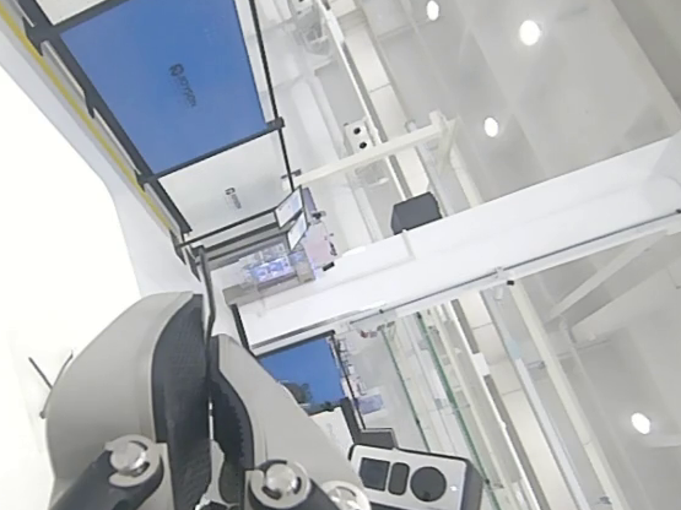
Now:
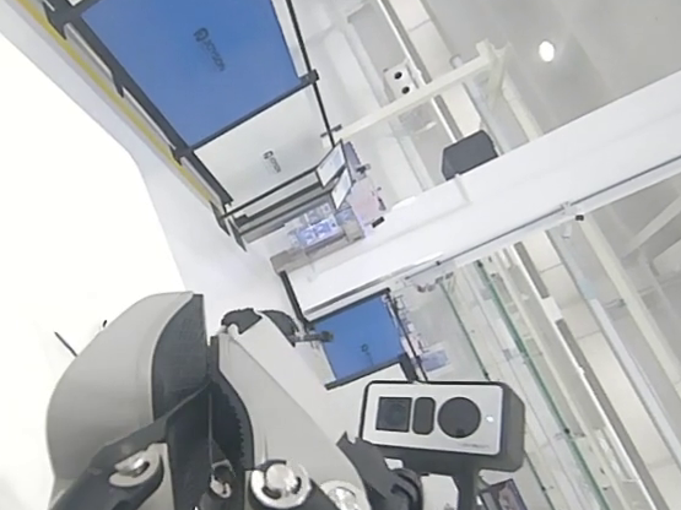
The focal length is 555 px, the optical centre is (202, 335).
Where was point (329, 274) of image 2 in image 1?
[278, 311]
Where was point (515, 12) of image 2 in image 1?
[466, 88]
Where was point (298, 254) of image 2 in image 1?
[251, 289]
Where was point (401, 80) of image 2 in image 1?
[360, 135]
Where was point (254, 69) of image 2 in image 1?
[224, 108]
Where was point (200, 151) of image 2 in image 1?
[164, 179]
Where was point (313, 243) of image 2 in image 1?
[265, 280]
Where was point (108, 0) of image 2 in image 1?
[89, 24]
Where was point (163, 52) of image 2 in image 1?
[137, 82]
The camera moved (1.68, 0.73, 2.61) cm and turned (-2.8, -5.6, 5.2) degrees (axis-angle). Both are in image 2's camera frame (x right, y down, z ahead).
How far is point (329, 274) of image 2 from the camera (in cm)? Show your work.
Same point in image 1: (278, 311)
Lens distortion: small
Without the rotation = (278, 311) rotated by (2.8, 5.6, -5.2) degrees = (331, 274)
Shift in x = 331 - 329 = 2 px, too small to triangulate
Depth by eye ≈ 392.1 cm
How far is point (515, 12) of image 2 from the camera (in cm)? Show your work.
Same point in image 1: (466, 88)
Lens distortion: small
Without the rotation = (466, 88) rotated by (2.8, 5.6, -5.2) degrees = (517, 13)
Shift in x = 517 - 515 = 2 px, too small to triangulate
Depth by eye ≈ 417.4 cm
